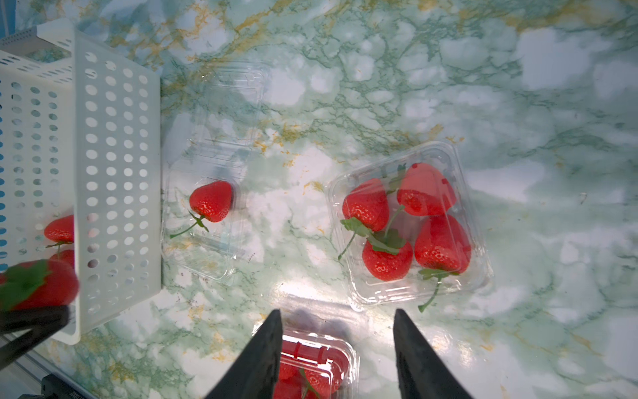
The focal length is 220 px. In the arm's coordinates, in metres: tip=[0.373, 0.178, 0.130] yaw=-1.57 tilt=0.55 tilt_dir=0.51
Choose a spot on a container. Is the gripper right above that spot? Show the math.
Container: pixel (371, 291)
Going straight down, the gripper lands at: (363, 264)
Error right in the picture: about 0.003 m
Error up in the picture: about -0.031 m
Picture right, in the arm's axes = (cos(yaw), sin(yaw)) = (cos(-1.57), sin(-1.57)) = (0.001, -1.000)
Picture up, in the arm's axes = (-sin(yaw), cos(yaw)) = (1.000, 0.001)
Move = error right * picture right + error up * picture up = 0.003 * (0.001, -1.000) + (-0.031) * (1.000, 0.001) = (-0.031, -0.003) m
New position = tip + move = (0.373, 0.178) + (-0.031, -0.003) = (0.342, 0.175) m
Length of the move = sqrt((-0.031)^2 + (-0.003)^2) = 0.031 m
Lined up (within 0.02 m)? 0.031 >= 0.02, so no
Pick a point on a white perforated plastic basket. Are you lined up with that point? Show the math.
White perforated plastic basket: pixel (80, 104)
Going straight down, the gripper lands at: (363, 264)
Error right in the picture: about -0.262 m
Error up in the picture: about 0.130 m
Picture right, in the arm's axes = (cos(yaw), sin(yaw)) = (cos(-1.57), sin(-1.57)) = (0.001, -1.000)
Picture up, in the arm's axes = (-sin(yaw), cos(yaw)) = (1.000, 0.001)
Move = error right * picture right + error up * picture up = -0.262 * (0.001, -1.000) + 0.130 * (1.000, 0.001) = (0.130, 0.262) m
New position = tip + move = (0.373, 0.178) + (0.130, 0.262) = (0.503, 0.440) m
Length of the move = sqrt(0.130^2 + 0.262^2) = 0.292 m
Lined up (within 0.02 m)? 0.292 >= 0.02, so no
